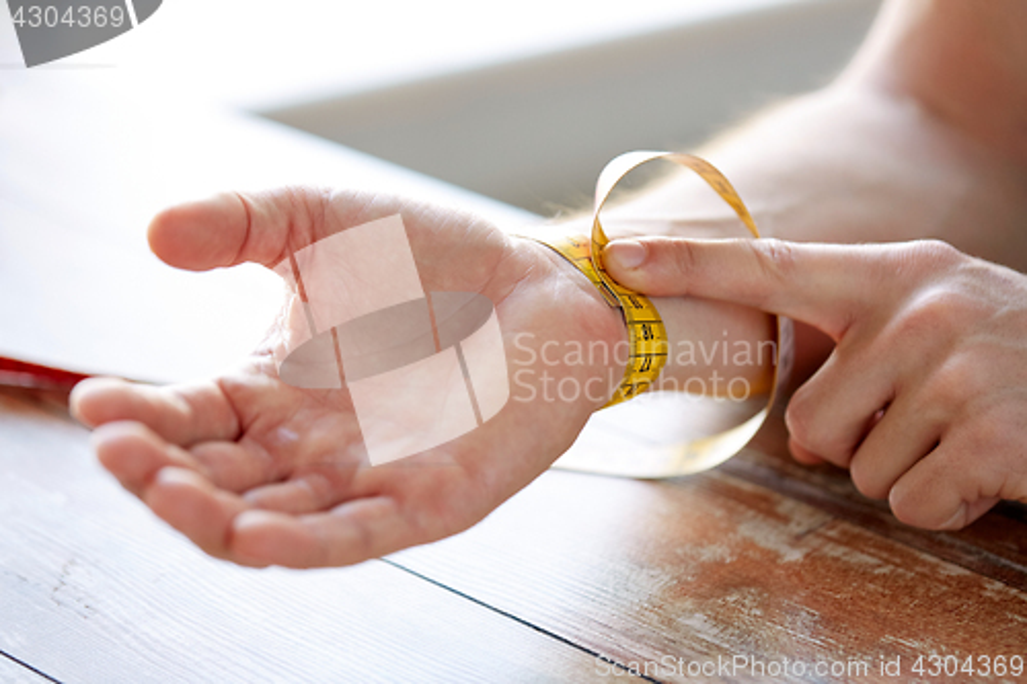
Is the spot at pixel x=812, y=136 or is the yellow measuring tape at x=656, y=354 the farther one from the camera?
The spot at pixel x=812, y=136.
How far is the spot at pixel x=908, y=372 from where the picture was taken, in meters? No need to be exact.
0.42m.
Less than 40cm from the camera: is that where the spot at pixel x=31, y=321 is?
Nope.
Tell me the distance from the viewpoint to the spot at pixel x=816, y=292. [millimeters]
428mm.
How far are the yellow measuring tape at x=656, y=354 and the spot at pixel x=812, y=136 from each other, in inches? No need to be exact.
6in.
